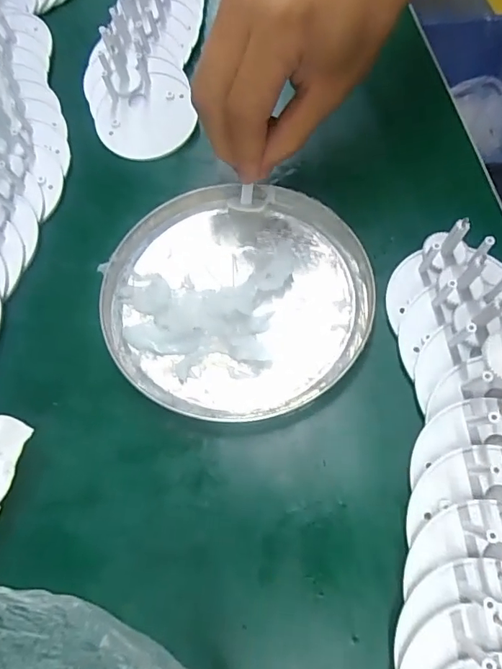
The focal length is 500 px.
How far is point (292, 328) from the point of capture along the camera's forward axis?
0.783 feet

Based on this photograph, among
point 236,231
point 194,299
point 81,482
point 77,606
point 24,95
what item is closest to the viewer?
point 77,606

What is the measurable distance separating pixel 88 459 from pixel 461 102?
3.953 feet

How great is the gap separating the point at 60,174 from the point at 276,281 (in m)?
0.145

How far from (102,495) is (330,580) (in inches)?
3.79

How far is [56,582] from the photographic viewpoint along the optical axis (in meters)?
0.195

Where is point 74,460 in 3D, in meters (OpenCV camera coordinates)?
(-0.075, 0.053, 0.215)

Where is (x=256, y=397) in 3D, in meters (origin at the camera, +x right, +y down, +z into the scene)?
(0.002, 0.027, 0.222)

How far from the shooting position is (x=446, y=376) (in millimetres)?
214

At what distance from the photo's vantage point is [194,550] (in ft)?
0.661

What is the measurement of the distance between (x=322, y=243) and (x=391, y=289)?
4.4cm

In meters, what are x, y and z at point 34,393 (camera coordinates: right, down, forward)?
(-0.098, 0.026, 0.226)

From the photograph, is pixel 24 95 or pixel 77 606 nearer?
pixel 77 606

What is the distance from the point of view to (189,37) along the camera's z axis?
0.328 m

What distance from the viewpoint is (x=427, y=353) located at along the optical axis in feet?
0.726

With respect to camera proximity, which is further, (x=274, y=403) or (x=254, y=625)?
(x=274, y=403)

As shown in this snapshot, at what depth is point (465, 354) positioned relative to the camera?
215 mm

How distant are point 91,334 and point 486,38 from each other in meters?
1.199

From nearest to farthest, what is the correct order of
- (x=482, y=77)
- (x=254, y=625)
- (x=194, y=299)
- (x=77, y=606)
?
(x=77, y=606)
(x=254, y=625)
(x=194, y=299)
(x=482, y=77)

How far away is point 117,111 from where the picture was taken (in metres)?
0.296

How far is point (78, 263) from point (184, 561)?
0.506 feet

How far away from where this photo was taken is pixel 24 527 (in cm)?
20.2
